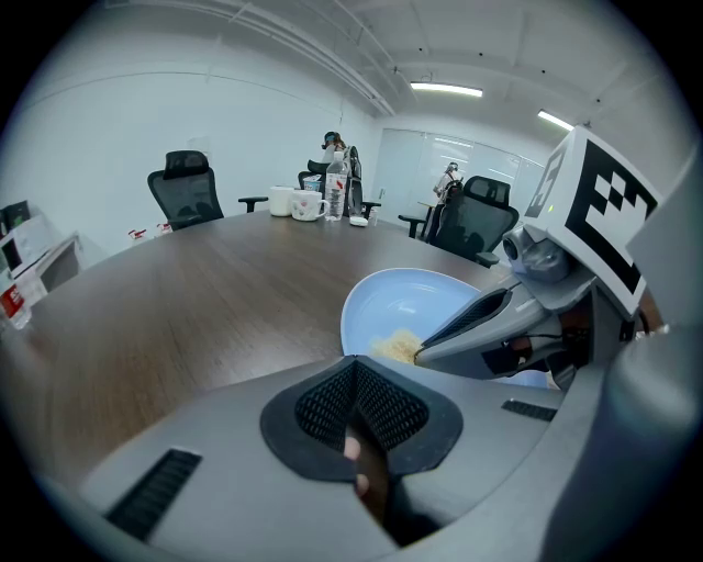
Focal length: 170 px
Measure pixel column 386, row 231 to pixel column 404, row 302, straight line. In meters, please.
0.394 m
pixel column 412, row 245 further from lens than pixel column 386, row 231
no
What is the distance between the camera and pixel column 335, row 170, in meters?
0.505 m
depth check: pixel column 404, row 302 beyond pixel column 283, row 156?
no
